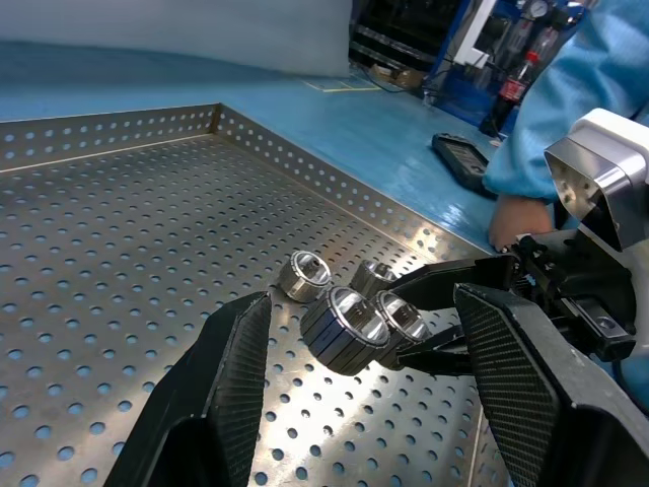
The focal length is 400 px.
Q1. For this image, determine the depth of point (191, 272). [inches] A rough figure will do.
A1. About 11 in from the camera.

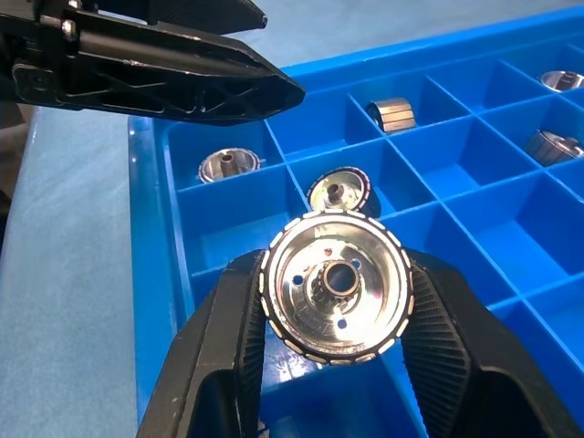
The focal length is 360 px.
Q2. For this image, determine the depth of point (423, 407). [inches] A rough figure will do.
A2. About 3 in from the camera.

